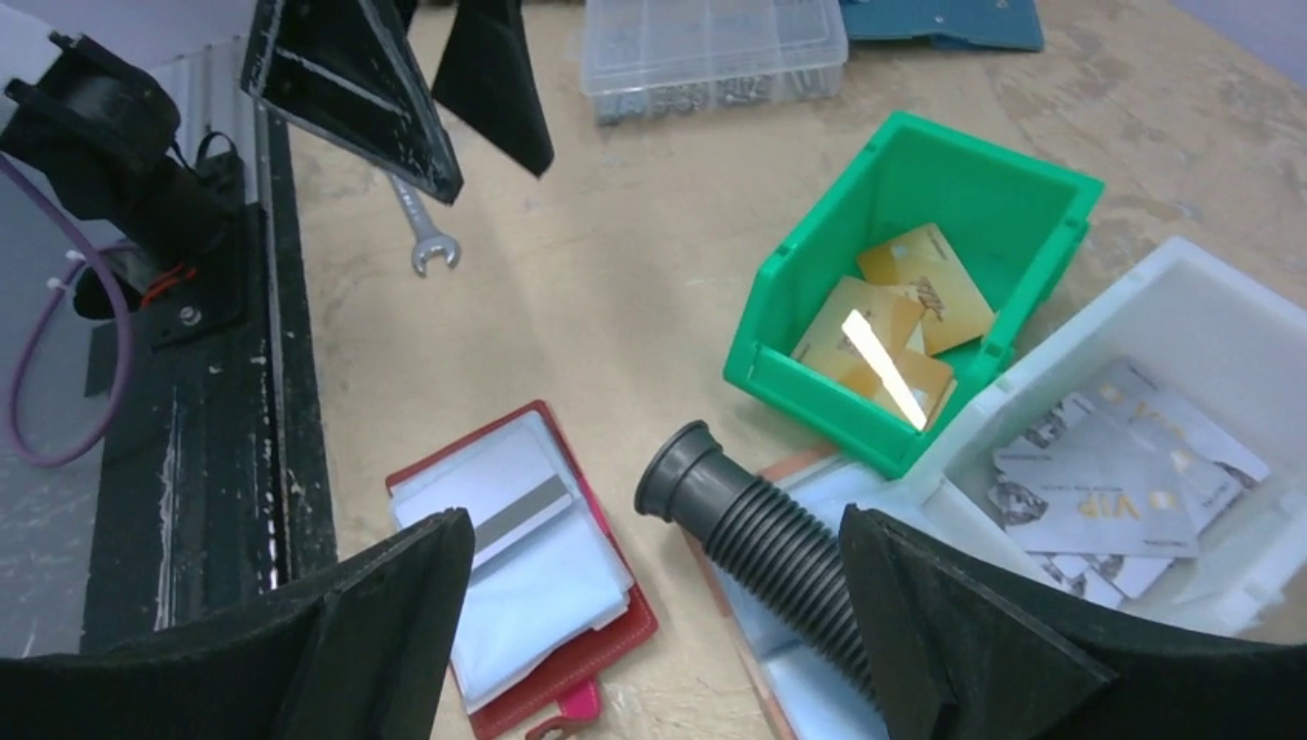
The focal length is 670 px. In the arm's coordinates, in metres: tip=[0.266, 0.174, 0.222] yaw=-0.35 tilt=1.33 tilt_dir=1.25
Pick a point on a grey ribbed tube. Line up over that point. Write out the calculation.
Grey ribbed tube: at (769, 543)
Going straight down, the gripper lands at: (719, 693)
Offset right in the picture ≈ 0.029 m
Offset up in the picture ≈ 0.049 m
Picture right, in the arm's axes = (cos(yaw), sin(yaw)) = (cos(-0.35), sin(-0.35)) = (0.939, -0.343)
Picture up, in the arm's axes = (-sin(yaw), cos(yaw)) = (0.343, 0.939)
Move = offset right * picture right + offset up * picture up = 0.029 * (0.939, -0.343) + 0.049 * (0.343, 0.939) = (0.044, 0.036) m
Target = tip + move = (0.266, 0.174) + (0.044, 0.036) = (0.310, 0.210) m
Distance to move = sqrt(0.044^2 + 0.036^2) = 0.057 m
Lined up before moving (within 0.02 m)? 0.057 >= 0.02, so no
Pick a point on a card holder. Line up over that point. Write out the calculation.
Card holder: at (551, 569)
Going straight down, the gripper lands at: (719, 693)
Offset right in the picture ≈ -0.082 m
Offset up in the picture ≈ 0.057 m
Picture right, in the arm's axes = (cos(yaw), sin(yaw)) = (cos(-0.35), sin(-0.35)) = (0.939, -0.343)
Picture up, in the arm's axes = (-sin(yaw), cos(yaw)) = (0.343, 0.939)
Move = offset right * picture right + offset up * picture up = -0.082 * (0.939, -0.343) + 0.057 * (0.343, 0.939) = (-0.057, 0.082) m
Target = tip + move = (0.266, 0.174) + (-0.057, 0.082) = (0.209, 0.256) m
Distance to move = sqrt((-0.057)^2 + 0.082^2) = 0.100 m
Lined up before moving (within 0.02 m)? 0.100 >= 0.02, so no
